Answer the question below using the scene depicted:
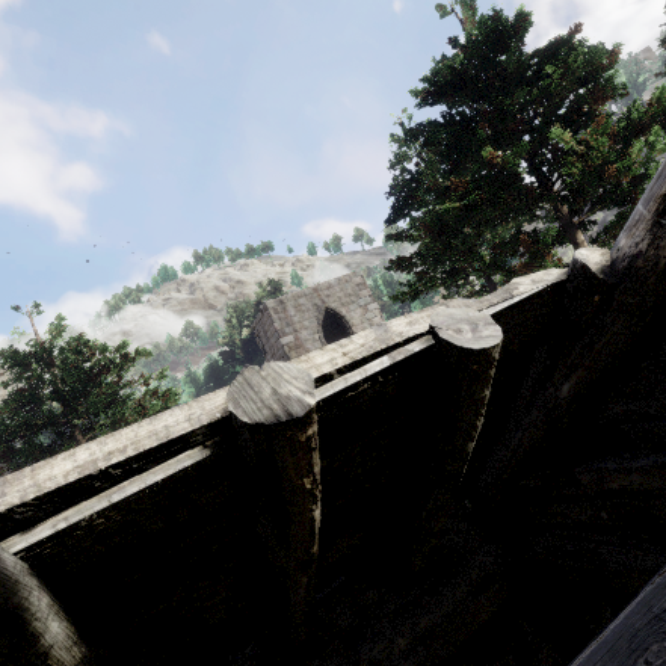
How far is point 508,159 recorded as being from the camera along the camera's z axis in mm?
6947

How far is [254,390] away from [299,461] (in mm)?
292

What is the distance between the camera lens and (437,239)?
8.98m

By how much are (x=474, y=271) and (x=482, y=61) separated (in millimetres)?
3993

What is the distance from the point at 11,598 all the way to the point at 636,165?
8.25 m

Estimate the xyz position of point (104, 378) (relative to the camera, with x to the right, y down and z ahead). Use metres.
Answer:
(-5.82, 1.09, 13.15)

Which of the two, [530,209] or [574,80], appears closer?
[574,80]

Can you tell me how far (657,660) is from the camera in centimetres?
133

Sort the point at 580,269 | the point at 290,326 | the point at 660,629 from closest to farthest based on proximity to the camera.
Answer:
the point at 660,629 → the point at 580,269 → the point at 290,326

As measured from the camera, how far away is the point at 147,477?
1.56 m

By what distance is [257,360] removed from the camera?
6270 centimetres

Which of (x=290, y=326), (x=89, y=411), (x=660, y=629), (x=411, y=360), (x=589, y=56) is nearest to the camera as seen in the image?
(x=660, y=629)

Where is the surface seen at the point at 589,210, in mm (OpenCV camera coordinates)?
(5053, -2396, 8940)

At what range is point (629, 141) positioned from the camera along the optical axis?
7.40 metres

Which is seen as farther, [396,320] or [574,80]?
[574,80]

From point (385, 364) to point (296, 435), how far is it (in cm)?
52

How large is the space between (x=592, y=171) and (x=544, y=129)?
1.37 m

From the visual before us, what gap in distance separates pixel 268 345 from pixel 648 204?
26.5 meters

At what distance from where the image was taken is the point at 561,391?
8.81 ft

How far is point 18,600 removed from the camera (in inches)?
53.9

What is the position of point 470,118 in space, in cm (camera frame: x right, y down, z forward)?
(268, -417, 881)

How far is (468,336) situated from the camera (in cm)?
192

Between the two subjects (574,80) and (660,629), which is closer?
(660,629)
